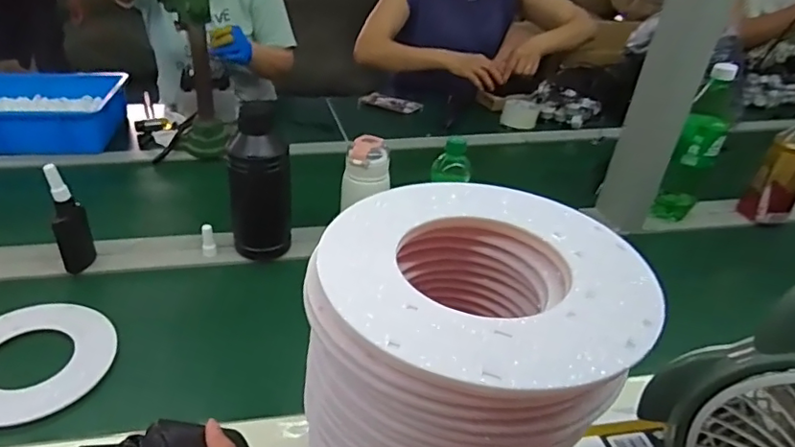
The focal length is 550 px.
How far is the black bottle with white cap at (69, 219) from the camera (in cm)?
76.3
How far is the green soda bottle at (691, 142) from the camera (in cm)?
89.7
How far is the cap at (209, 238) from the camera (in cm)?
82.2
